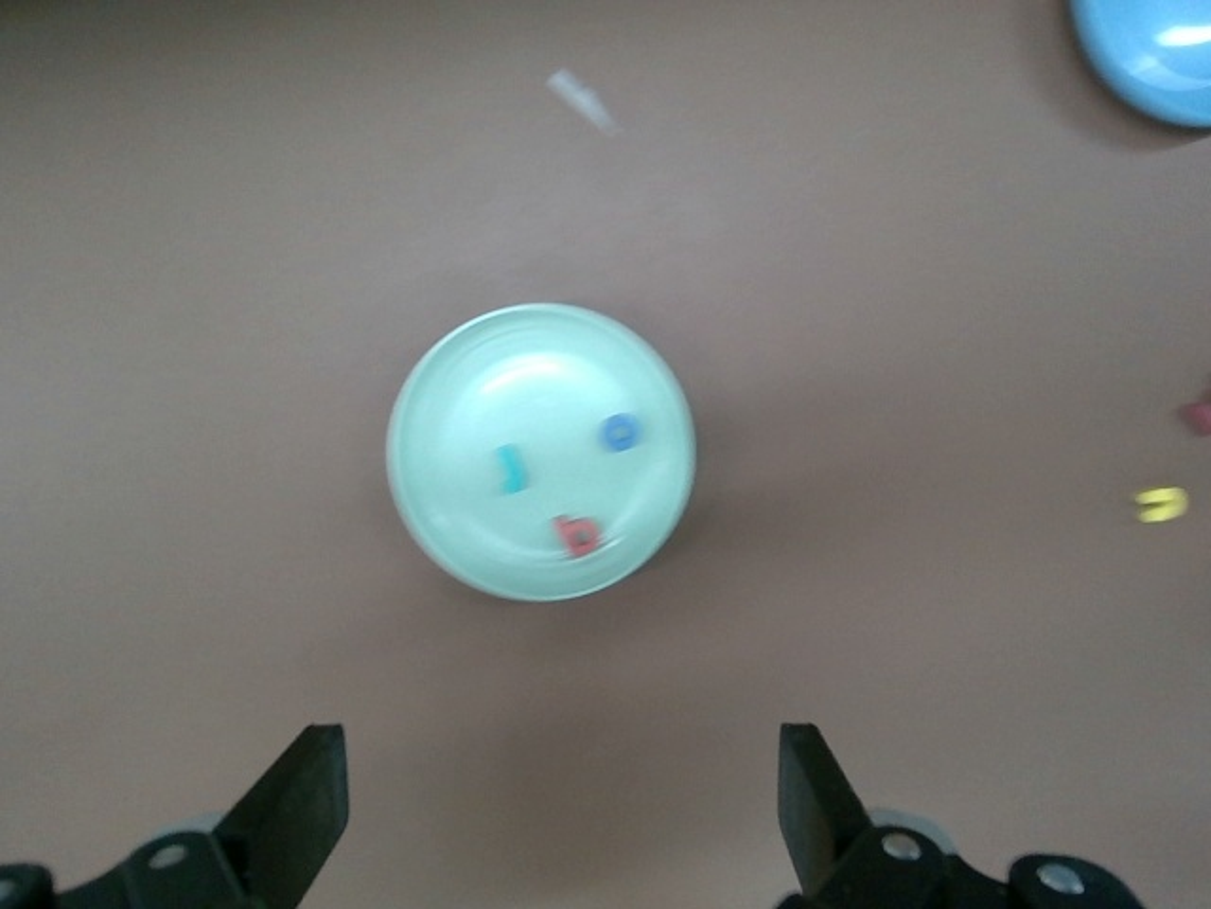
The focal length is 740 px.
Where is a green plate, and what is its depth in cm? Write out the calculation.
Location: (540, 434)
Endpoints: (386, 451), (693, 451)
Apparent size = 693 - 386 = 307 px
Actual size: about 20.0 cm
Depth = focal length * actual size / apparent size = 740 * 20.0 / 307 = 48.2 cm
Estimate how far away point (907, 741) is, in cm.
55.4
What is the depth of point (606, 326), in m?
0.47
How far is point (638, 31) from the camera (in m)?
0.46
